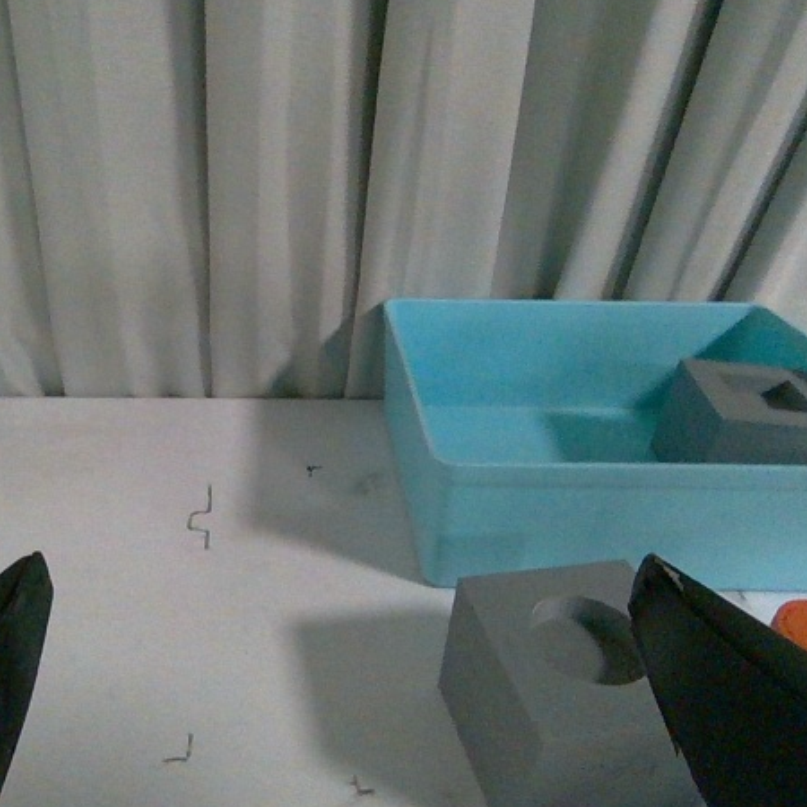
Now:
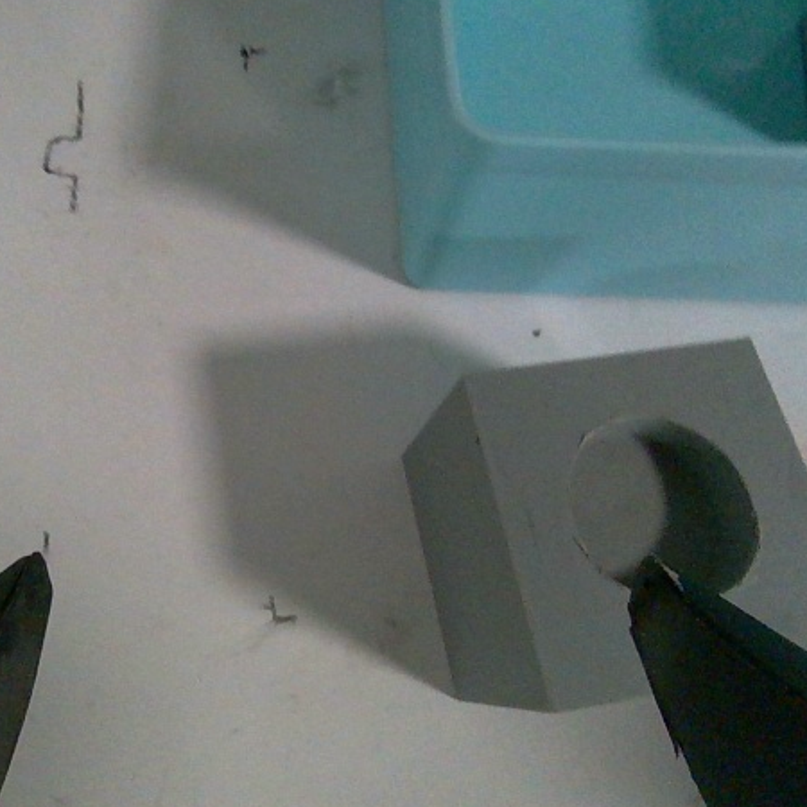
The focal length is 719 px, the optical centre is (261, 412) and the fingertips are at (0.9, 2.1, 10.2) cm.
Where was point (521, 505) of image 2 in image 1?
[506, 643]
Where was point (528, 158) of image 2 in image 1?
[481, 475]
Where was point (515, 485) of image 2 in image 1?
[499, 628]
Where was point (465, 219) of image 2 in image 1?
[453, 522]
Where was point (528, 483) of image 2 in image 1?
[506, 627]
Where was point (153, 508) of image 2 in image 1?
[265, 718]
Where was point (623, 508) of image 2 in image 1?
[575, 655]
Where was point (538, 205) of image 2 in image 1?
[493, 507]
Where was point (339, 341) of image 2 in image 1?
[385, 615]
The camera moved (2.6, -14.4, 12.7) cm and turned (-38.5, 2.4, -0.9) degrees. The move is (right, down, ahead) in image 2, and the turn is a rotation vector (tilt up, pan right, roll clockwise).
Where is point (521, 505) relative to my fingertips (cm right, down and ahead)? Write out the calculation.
In image 1: (506, 643)
Lens distortion: small
Without the rotation = (506, 643) rotated by (38.5, -2.4, 0.9) degrees = (476, 144)
Disparity in y = 144 - 505 = -361 px
Pixels from centre = 144 - 412 = -268 px
Depth = (focal length × move down - pixels from centre × move ahead) / disparity = (719 × (-14.4) - (-268) × 12.7) / (-361) = (-10353.6 - (-3403.6)) / (-361) = -6950 / (-361) = 19.3 cm
Right of the camera = (x - centre x) × depth / focal length = (521 - 261) × 19.3 / 719 = 7.0 cm
Down from the camera = (y - centre y) × depth / focal length = (505 - 412) × 19.3 / 719 = 2.5 cm
Offset = (right, down, depth) - fingertips = (7.0, 2.5, 19.3) - (0.9, 2.1, 10.2) = (6.1, 0.4, 9.1) cm
If I closed now, would that point be between the fingertips? no
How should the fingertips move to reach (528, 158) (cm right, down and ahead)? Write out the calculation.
In image 1: (481, 475)
Lens distortion: small
Without the rotation = (481, 475) rotated by (38.5, -2.4, 0.9) degrees = (489, -57)
Disparity in y = -57 - 158 = -215 px
Pixels from centre = -57 - 412 = -469 px
Depth = (focal length × move down - pixels from centre × move ahead) / disparity = (719 × (-14.4) - (-469) × 12.7) / (-215) = (-10353.6 - (-5956.3)) / (-215) = -4397.3 / (-215) = 20.5 cm
Right of the camera = (x - centre x) × depth / focal length = (528 - 261) × 20.5 / 719 = 7.6 cm
Down from the camera = (y - centre y) × depth / focal length = (158 - 412) × 20.5 / 719 = -7.2 cm
Offset = (right, down, depth) - fingertips = (7.6, -7.2, 20.5) - (0.9, 2.1, 10.2) = (6.7, -9.3, 10.3) cm
If I closed now, would that point be between the fingertips? no
